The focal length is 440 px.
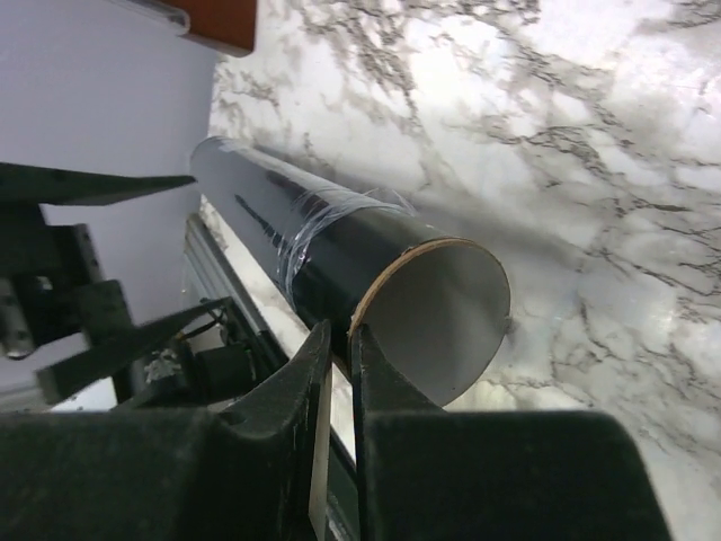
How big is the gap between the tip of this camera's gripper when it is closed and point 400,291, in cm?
2.6

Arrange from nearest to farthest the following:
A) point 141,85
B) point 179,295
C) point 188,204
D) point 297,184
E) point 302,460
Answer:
point 302,460, point 297,184, point 141,85, point 188,204, point 179,295

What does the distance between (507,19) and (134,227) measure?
1.984ft

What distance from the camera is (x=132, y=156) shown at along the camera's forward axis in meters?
0.594

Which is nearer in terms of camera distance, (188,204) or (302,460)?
(302,460)

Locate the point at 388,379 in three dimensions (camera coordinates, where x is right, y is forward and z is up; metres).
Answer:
(0.005, 0.094, -0.023)

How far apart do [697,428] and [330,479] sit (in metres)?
0.326

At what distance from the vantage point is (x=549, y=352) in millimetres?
226

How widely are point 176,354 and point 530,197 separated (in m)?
0.390

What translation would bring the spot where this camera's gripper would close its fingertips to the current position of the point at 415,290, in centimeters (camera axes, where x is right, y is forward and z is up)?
(2.5, 1.3, 1.3)

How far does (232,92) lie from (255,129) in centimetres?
7.7

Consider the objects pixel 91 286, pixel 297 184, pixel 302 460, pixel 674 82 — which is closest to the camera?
pixel 302 460

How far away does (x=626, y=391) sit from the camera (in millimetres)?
197

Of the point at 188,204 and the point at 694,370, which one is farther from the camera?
the point at 188,204

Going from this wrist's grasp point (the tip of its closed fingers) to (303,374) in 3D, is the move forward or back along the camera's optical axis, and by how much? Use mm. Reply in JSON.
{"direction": "back", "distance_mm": 52}

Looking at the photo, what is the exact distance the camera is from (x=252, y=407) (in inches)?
3.10

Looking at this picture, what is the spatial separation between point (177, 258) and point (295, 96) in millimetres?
436

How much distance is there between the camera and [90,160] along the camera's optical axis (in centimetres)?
56.9

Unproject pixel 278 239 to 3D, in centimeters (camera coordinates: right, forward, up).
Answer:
(-3.7, 19.2, 1.4)

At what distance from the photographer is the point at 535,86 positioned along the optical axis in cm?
21.6

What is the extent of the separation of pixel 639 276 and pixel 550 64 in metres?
0.107

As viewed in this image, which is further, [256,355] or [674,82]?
[256,355]

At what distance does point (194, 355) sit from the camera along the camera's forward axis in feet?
1.637

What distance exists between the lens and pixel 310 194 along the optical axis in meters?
0.198

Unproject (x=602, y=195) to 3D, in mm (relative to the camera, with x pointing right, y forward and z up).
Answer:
(107, 197, 35)

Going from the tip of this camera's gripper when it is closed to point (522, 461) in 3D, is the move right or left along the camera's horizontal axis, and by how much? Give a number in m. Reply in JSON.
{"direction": "right", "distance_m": 0.017}

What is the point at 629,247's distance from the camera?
190mm
